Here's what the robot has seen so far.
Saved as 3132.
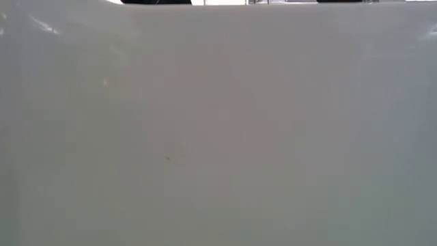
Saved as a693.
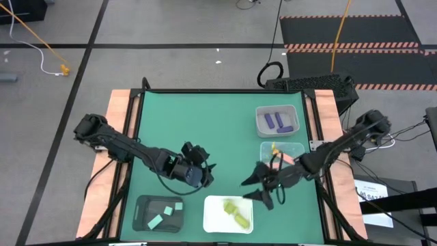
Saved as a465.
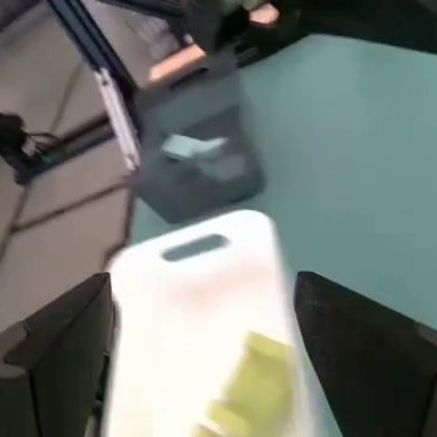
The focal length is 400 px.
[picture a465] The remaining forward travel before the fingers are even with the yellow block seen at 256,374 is 13.2 cm.
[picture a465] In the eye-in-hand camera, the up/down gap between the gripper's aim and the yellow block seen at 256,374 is 14.9 cm down.
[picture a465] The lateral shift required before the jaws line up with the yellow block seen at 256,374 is 5.8 cm to the right.
